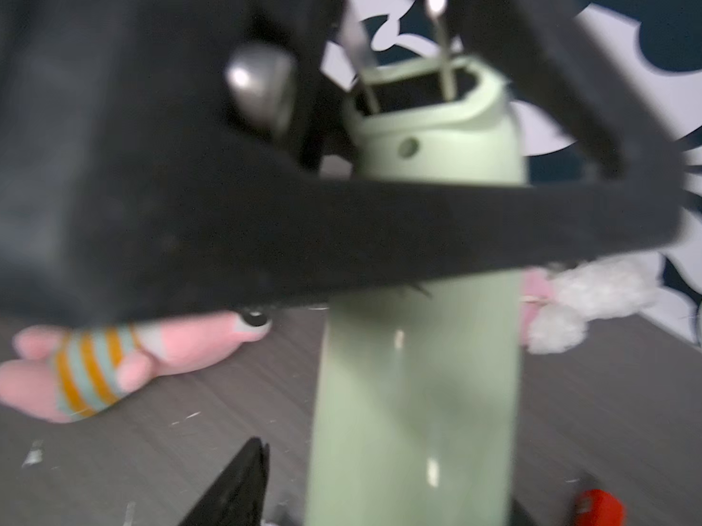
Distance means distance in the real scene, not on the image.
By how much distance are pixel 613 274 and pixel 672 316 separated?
0.278m

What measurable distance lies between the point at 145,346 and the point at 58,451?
0.415ft

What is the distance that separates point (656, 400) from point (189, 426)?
573mm

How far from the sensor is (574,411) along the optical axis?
0.380m

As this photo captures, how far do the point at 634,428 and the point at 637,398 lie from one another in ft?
0.145

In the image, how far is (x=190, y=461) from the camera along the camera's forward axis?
0.994 feet

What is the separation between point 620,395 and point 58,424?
2.086ft

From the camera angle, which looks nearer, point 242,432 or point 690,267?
point 242,432

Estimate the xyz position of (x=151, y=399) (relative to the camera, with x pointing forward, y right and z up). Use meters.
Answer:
(0.329, -0.200, -0.129)

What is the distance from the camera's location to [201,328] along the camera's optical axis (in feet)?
0.964

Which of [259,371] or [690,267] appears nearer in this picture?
[259,371]

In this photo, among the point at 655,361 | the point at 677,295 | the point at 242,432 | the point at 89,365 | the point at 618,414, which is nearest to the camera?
the point at 89,365

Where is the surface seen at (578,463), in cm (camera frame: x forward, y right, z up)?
(34.5, 25.8, -21.1)

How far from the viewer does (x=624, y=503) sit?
12.87 inches

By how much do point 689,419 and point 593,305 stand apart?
0.227 meters

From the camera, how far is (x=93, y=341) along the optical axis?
279mm

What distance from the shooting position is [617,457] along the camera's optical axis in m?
0.354

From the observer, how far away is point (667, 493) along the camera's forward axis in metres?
0.338

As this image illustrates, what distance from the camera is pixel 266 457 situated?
0.318 feet

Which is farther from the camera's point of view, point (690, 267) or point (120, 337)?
point (690, 267)

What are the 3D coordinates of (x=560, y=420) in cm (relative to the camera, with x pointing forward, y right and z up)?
(37.1, 25.4, -17.8)

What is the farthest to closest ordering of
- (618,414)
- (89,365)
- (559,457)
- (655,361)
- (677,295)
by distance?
(677,295), (655,361), (618,414), (559,457), (89,365)

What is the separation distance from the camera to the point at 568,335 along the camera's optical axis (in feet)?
0.968
